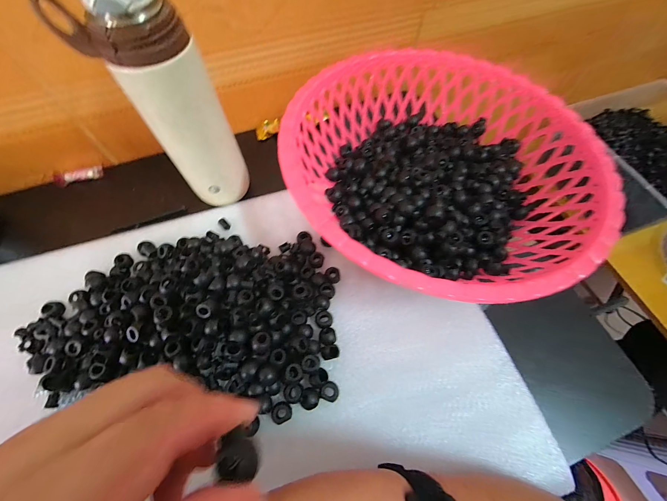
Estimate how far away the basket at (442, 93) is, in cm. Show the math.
Edges: (281, 175), (620, 177)
True size ≈ 36.5 cm
Size in the image = √((620 − 281)² + (177 − 175)²) = 339 px
Focal length ≈ 280 px
Distance from the camera = focal length × true size ÷ size in the image = 280 × 36.5 ÷ 339 = 30.1 cm
